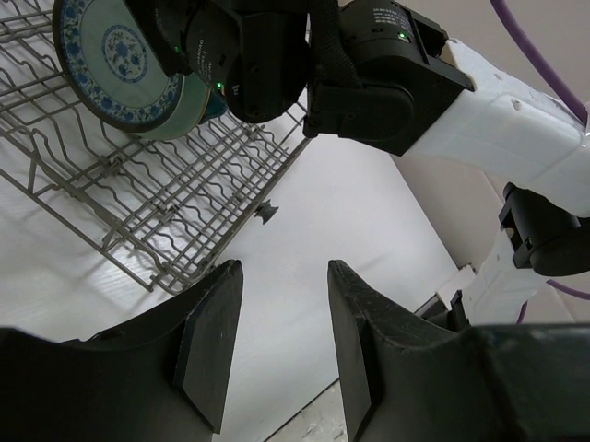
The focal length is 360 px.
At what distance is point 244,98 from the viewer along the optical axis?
0.642 ft

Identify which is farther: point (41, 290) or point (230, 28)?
point (41, 290)

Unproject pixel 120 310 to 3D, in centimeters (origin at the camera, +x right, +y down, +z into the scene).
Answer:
(-17.9, 8.6, 36.2)

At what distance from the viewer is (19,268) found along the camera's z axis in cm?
32.8

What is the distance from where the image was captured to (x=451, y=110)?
0.675 feet

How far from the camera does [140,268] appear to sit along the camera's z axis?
39.5cm

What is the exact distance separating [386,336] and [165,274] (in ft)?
1.23

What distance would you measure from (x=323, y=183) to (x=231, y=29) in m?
0.50

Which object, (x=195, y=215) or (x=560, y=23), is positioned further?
(x=560, y=23)

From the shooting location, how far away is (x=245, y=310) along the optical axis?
450 mm

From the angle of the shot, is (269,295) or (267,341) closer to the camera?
(267,341)

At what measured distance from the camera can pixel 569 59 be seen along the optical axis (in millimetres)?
649

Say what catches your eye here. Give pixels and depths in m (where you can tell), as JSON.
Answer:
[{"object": "ring-pattern plate", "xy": [120, 55]}, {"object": "small dark wheel", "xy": [267, 212], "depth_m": 0.429}]

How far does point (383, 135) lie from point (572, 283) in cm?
73.6

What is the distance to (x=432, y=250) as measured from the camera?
0.80m

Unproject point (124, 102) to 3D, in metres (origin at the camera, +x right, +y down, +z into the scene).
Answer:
(-0.191, -0.137, 0.396)

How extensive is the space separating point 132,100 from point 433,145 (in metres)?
0.33

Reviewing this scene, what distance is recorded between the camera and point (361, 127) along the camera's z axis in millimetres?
198
